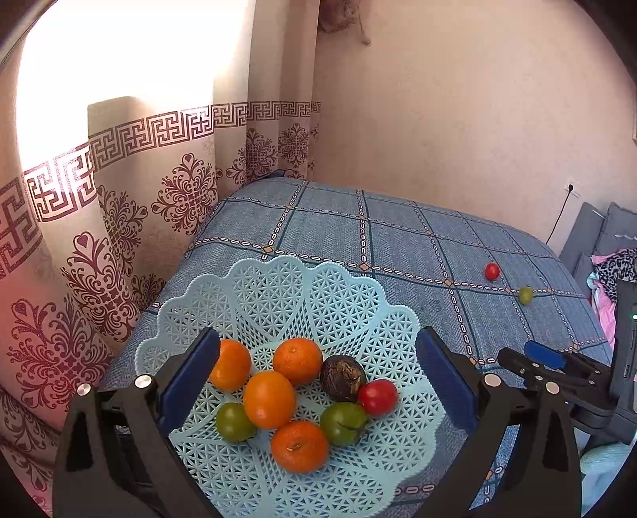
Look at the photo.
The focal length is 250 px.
Prompt: Which is the far one, the spot at [195, 413] or the spot at [508, 329]?
[A] the spot at [195, 413]
[B] the spot at [508, 329]
Response: B

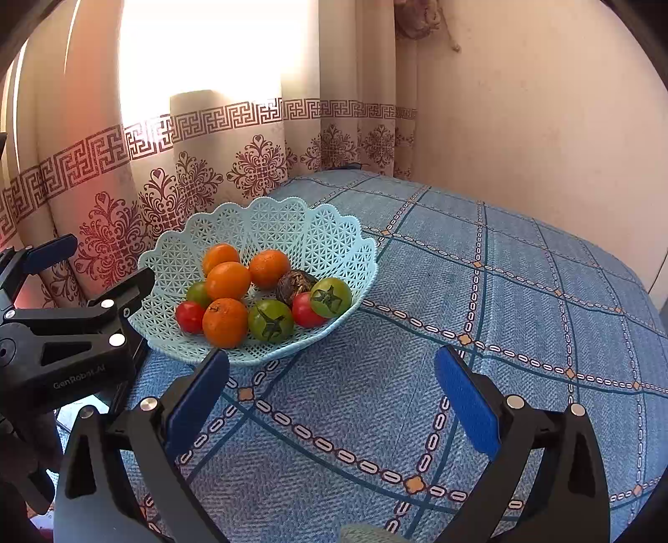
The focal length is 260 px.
Prompt: Which is the far one, the spot at [191, 338] or the spot at [522, 221]?
[A] the spot at [191, 338]
[B] the spot at [522, 221]
Response: B

